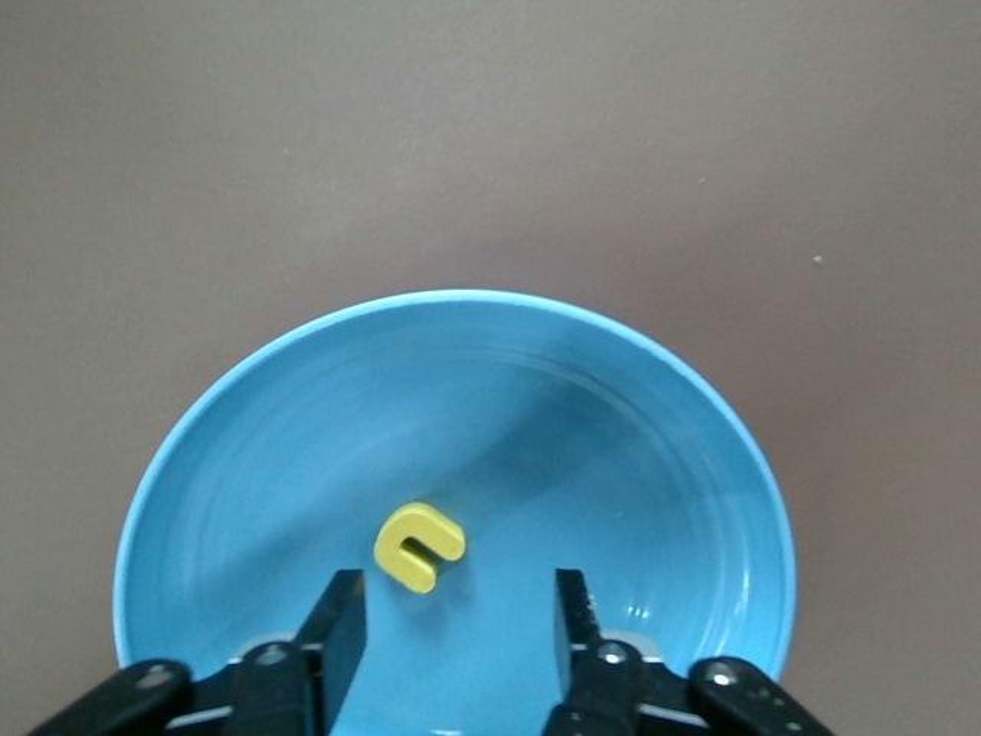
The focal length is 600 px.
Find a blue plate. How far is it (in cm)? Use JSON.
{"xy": [526, 414], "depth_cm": 18.0}
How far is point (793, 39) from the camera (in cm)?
17.2
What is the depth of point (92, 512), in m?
0.18
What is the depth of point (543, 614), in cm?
19.5
